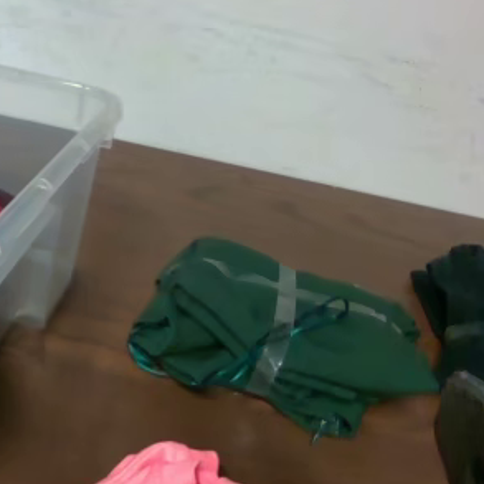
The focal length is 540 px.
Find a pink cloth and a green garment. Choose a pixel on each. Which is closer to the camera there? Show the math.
Pink cloth: pixel (164, 483), depth ~ 23.2 cm
Green garment: pixel (204, 334), depth ~ 31.5 cm
Depths: 23.2 < 31.5
Answer: pink cloth
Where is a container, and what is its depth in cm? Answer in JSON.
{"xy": [17, 123], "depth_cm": 35.7}
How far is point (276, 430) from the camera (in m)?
0.31
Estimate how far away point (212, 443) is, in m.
0.29
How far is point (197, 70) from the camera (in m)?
0.58
